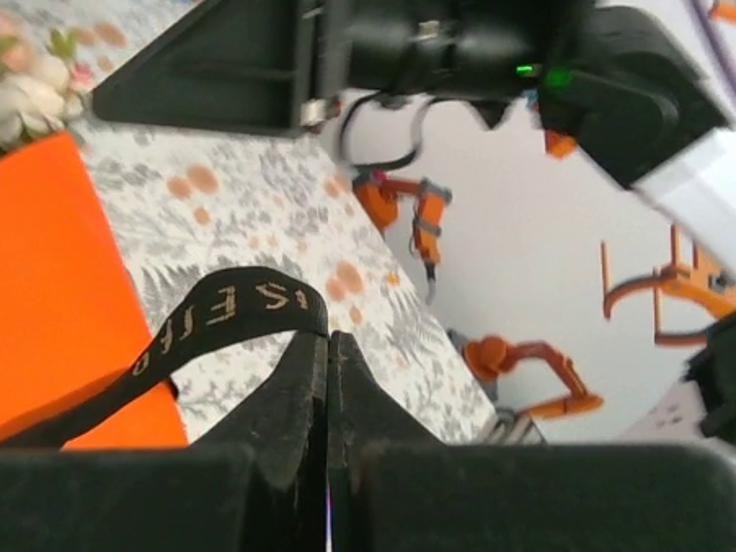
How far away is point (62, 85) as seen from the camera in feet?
1.809

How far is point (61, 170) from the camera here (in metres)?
0.498

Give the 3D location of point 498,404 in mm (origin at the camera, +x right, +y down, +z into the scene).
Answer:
(191, 188, 962)

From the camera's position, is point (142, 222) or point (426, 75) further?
point (142, 222)

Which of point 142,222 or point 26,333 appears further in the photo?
point 142,222

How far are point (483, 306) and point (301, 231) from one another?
1.020 ft

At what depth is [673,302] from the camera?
0.811 metres

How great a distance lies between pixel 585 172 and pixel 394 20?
24.10 inches

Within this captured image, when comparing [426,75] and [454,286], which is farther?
[454,286]

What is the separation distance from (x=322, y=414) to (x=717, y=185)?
0.923 feet

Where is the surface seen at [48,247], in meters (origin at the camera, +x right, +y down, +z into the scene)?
(-0.244, -0.022, 0.469)

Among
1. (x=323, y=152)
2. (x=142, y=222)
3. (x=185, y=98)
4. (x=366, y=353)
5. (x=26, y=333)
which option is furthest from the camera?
(x=323, y=152)

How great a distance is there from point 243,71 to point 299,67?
2.1cm

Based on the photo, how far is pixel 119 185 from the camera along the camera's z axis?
23.79 inches

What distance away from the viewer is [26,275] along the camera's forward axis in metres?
0.449

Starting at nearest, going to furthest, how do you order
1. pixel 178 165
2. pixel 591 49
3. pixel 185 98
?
pixel 185 98 < pixel 591 49 < pixel 178 165

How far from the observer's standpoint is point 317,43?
241 millimetres

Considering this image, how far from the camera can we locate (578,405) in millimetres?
905

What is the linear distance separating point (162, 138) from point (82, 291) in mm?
259

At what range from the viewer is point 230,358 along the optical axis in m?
0.600

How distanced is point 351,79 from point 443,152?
64.3cm

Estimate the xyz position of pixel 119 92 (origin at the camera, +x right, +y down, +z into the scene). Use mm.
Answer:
(-91, -68, 227)

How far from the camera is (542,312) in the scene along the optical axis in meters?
0.897
